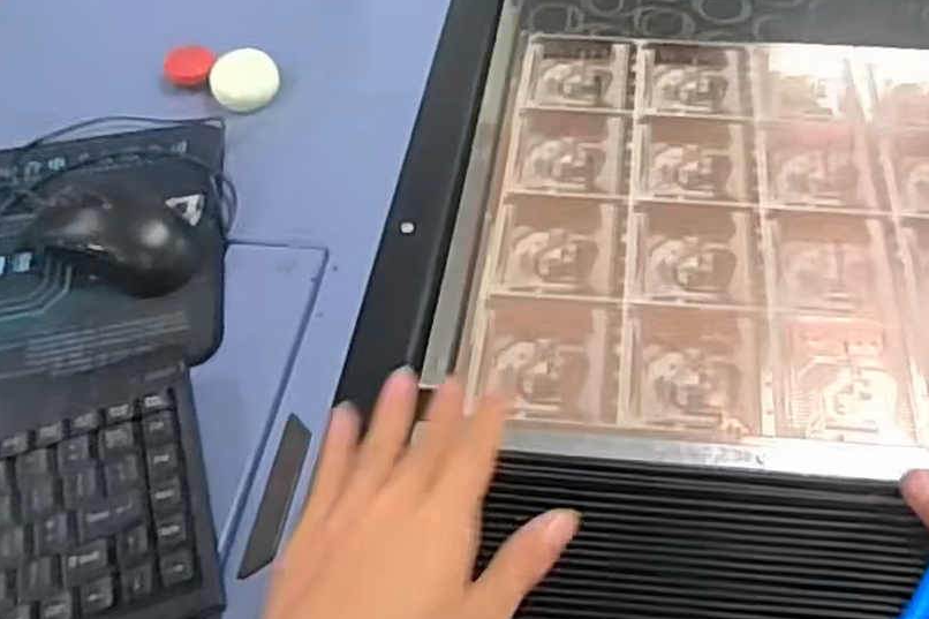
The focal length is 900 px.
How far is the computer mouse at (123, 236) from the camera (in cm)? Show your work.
Opposite edges: (51, 197), (197, 273)
Real span ≈ 9.8 cm
Span in pixels = √((197 − 51)² + (273 − 197)²) = 165 px
Distance from the camera = focal length × real span ÷ span in pixels = 900 × 9.8 ÷ 165 = 53.5 cm
